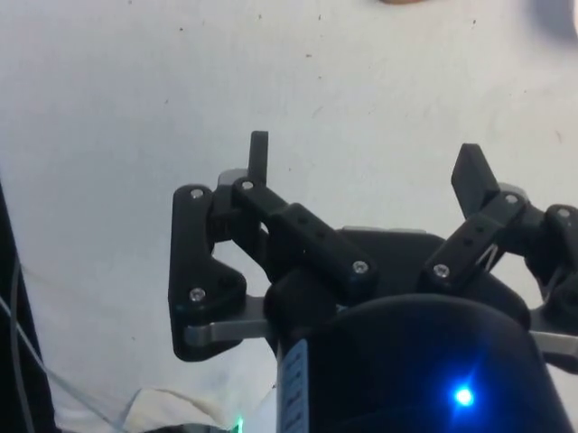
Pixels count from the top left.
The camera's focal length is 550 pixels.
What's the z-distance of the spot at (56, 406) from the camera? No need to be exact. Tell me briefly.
From the viewpoint of this photo, the spot at (56, 406) is 80 cm away.

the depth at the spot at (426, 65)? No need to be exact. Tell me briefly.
The distance between the lens and the spot at (426, 65) is 48 cm.

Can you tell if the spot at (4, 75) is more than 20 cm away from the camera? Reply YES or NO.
YES.

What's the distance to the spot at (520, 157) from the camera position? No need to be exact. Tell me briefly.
Relative to the camera, the spot at (520, 157) sits at a depth of 53 cm.

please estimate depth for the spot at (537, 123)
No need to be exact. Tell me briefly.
From the lens, the spot at (537, 123) is about 51 cm away.

